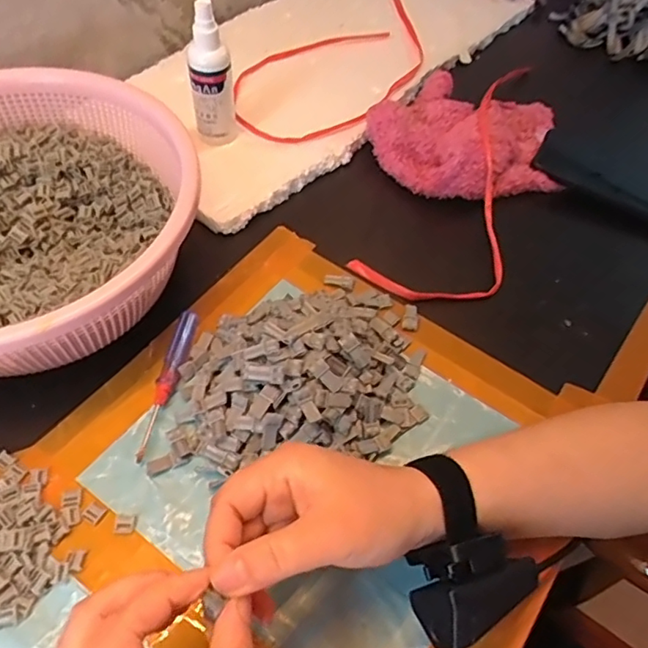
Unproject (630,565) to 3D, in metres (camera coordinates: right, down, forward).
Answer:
(0.243, 0.192, 0.449)

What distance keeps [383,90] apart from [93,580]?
50.8cm

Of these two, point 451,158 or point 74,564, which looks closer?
point 74,564

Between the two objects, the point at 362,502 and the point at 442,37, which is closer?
the point at 362,502

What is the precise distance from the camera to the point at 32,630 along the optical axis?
0.328m

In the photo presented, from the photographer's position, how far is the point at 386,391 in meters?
0.422

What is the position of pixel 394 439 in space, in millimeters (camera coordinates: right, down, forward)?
(51, 84, 412)

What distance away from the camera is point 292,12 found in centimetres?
67.9

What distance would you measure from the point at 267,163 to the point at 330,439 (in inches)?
10.96

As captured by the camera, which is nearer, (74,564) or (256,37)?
(74,564)

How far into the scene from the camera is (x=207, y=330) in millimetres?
454

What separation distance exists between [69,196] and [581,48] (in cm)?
57.6

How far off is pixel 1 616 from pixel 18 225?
0.930 ft

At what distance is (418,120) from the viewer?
543 mm

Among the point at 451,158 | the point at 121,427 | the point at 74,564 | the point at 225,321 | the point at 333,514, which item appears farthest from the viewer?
the point at 451,158

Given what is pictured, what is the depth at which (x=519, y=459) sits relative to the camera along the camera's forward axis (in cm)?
33.4

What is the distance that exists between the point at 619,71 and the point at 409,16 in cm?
25.1

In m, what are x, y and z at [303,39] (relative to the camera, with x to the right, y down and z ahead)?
(-0.024, -0.327, 0.649)

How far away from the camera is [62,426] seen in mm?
406

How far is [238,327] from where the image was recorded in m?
0.445

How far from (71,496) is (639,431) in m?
0.366

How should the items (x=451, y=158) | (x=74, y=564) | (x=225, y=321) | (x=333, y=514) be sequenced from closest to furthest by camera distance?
(x=333, y=514), (x=74, y=564), (x=225, y=321), (x=451, y=158)

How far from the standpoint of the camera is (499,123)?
53.4 centimetres
